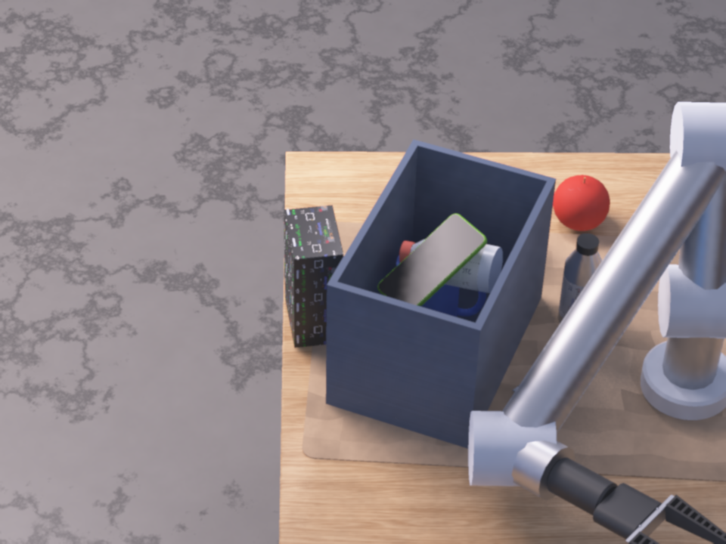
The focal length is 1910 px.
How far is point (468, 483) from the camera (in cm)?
241.5
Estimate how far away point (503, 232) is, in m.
2.59
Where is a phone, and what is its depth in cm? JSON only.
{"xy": [433, 261], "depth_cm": 245.1}
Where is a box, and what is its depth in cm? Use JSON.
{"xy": [309, 270], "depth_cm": 247.5}
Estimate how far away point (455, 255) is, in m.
2.44
